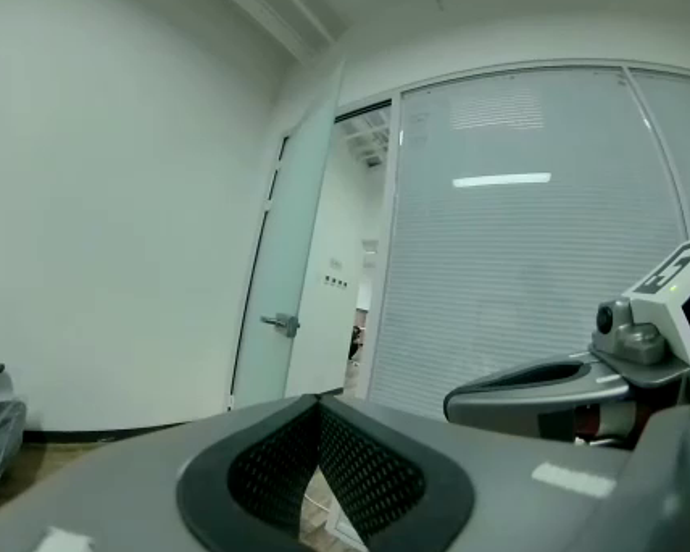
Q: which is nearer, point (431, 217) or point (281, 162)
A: Point (431, 217).
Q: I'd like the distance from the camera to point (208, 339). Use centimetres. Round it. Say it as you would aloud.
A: One hundred thirty-three centimetres.
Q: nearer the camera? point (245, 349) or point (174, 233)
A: Point (174, 233).
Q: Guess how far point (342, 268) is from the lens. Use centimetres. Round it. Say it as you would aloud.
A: One hundred fifty centimetres.
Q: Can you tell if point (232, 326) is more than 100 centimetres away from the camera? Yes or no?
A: Yes.
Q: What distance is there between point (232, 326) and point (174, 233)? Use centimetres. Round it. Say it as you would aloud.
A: Sixty-nine centimetres.
